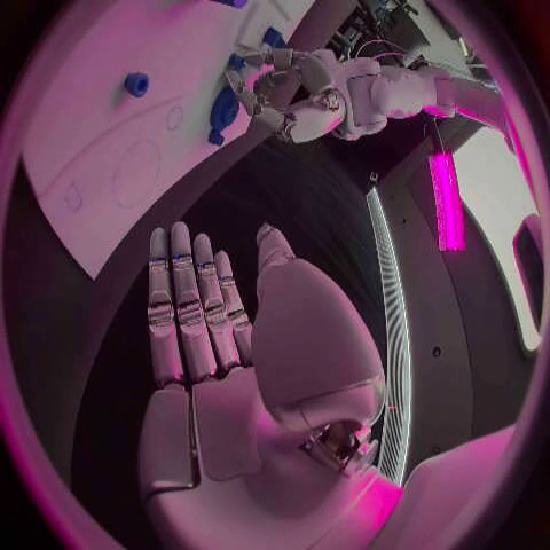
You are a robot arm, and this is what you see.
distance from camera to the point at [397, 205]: 195.1 cm
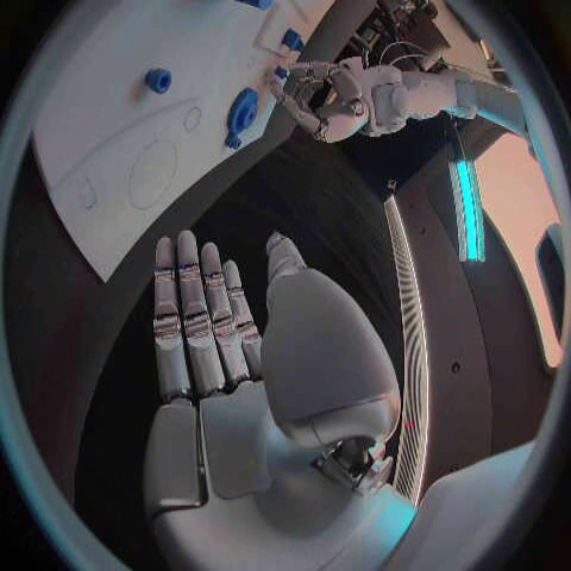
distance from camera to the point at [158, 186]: 13.5 cm
